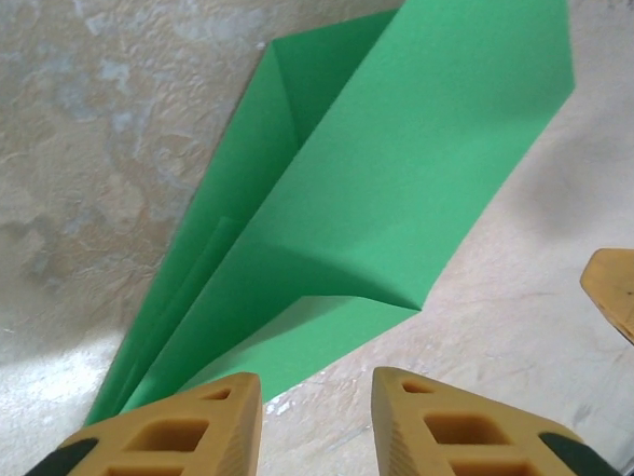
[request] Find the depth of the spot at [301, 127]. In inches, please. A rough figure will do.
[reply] Estimated at 4 in.
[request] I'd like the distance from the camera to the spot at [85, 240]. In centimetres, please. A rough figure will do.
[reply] Roughly 10 cm from the viewpoint.
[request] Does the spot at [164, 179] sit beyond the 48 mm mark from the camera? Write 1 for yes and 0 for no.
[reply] 1
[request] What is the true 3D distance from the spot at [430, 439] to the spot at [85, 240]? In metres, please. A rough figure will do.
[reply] It's about 0.08 m.
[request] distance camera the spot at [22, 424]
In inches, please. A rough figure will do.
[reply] Around 4 in.
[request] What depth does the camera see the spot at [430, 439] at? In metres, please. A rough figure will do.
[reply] Roughly 0.06 m from the viewpoint.
